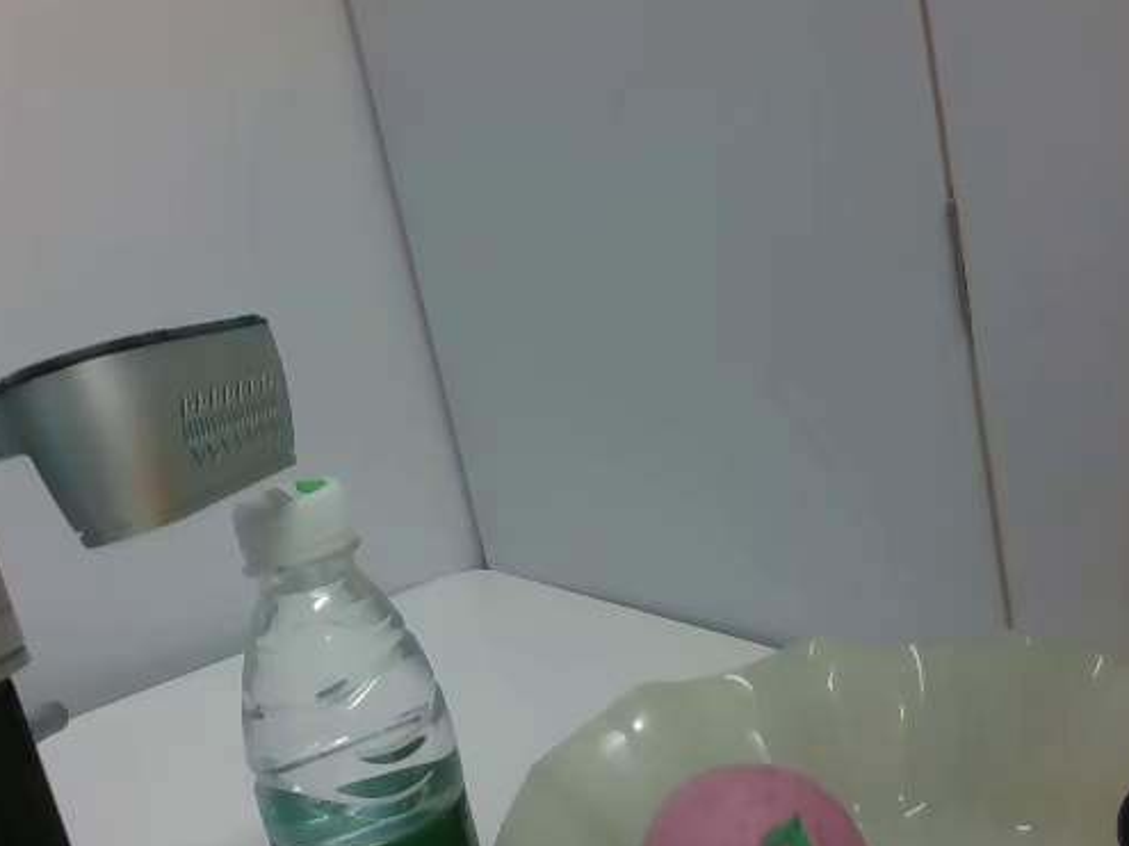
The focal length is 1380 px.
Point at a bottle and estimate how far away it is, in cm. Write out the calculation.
Location: (368, 810)
Opposite edges: (256, 792), (456, 747)
Apparent size = √((456 - 256)² + (792 - 747)²) = 205 px
Actual size ≈ 5.9 cm
Depth = focal length · actual size / apparent size = 1380 · 5.9 / 205 = 39.7 cm
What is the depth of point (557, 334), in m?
0.750
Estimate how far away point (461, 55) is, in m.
0.748
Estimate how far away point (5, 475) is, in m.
0.797
